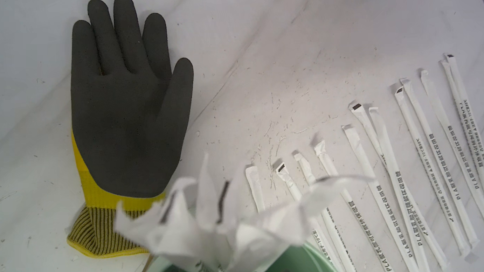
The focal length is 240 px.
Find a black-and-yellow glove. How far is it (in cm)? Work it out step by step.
Pixel: (130, 99)
Edges: (128, 254), (133, 5)
Apparent span = sqrt((133 - 128)^2 + (254 - 5)^2) = 249 px
True span ≈ 23.0 cm
Depth = focal length * true span / apparent span = 240 * 23.0 / 249 = 22.2 cm
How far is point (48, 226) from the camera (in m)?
0.216
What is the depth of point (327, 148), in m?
0.293
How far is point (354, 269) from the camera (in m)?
0.270
